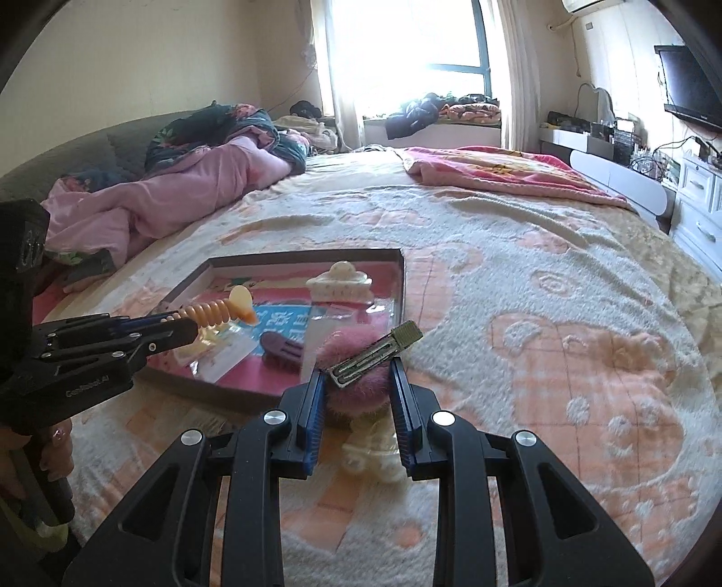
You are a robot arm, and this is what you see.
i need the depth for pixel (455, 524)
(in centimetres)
3.9 centimetres.
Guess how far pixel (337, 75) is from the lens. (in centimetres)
194.3 centimetres.
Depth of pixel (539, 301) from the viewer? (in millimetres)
273 millimetres.
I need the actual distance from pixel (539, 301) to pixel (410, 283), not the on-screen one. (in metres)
0.161 metres.
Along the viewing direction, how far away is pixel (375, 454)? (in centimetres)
14.7 centimetres.
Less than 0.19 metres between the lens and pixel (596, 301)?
No.
